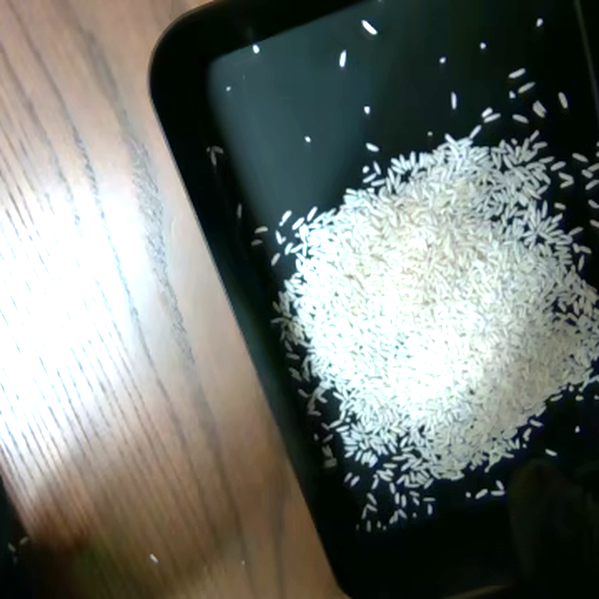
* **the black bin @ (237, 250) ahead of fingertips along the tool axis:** 16 centimeters
